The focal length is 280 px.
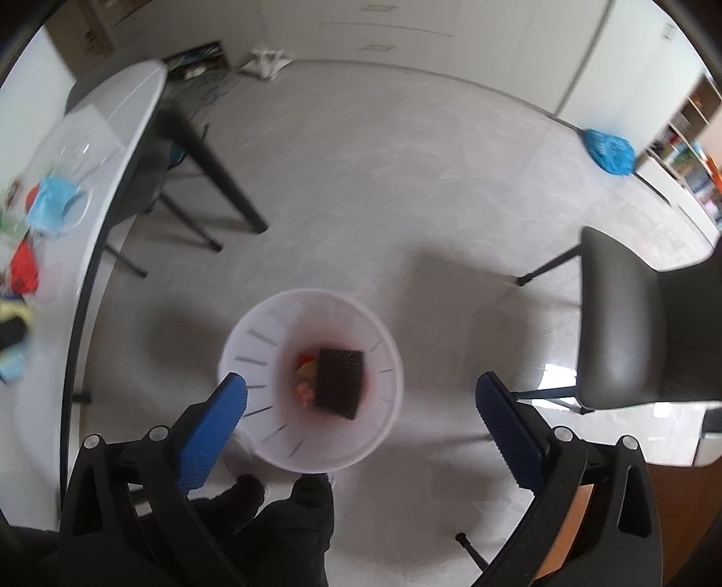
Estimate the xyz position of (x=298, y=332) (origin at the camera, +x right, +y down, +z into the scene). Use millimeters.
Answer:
(-114, 65, 502)

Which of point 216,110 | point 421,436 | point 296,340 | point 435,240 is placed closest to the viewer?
point 296,340

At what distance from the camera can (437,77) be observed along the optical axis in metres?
1.31

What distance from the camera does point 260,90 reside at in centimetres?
132.4

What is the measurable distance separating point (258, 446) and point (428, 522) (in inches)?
30.43

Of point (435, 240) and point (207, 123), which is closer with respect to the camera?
point (435, 240)

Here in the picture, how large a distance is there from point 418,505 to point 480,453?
273mm

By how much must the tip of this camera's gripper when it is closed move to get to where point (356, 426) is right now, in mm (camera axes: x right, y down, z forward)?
(-8, 184, 310)

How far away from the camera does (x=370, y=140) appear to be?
113.8cm

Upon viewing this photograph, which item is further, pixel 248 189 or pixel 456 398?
pixel 248 189

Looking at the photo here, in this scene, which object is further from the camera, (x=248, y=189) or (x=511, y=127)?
(x=511, y=127)

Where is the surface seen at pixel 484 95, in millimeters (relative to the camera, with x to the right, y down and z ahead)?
(768, -1253, 1267)

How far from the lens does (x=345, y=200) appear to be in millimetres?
1040

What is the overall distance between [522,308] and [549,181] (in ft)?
2.42

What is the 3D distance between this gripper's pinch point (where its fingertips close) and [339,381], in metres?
0.43

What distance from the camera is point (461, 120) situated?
1185 millimetres

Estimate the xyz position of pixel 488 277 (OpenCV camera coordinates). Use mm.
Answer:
(464, -69, 937)

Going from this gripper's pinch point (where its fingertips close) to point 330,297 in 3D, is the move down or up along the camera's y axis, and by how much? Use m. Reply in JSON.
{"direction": "up", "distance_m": 0.036}

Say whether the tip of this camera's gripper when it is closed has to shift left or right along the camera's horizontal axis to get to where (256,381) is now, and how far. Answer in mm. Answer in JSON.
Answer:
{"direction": "left", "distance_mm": 176}

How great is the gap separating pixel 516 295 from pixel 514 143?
86.6cm

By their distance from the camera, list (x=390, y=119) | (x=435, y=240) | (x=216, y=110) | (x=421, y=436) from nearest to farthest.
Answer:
(x=421, y=436) < (x=435, y=240) < (x=390, y=119) < (x=216, y=110)

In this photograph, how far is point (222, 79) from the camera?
1.43 meters

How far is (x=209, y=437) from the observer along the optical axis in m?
0.08

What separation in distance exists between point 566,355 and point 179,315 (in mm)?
1511

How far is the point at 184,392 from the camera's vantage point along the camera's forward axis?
33.12 inches

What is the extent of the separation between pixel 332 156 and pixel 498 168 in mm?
767

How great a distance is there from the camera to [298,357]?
557mm
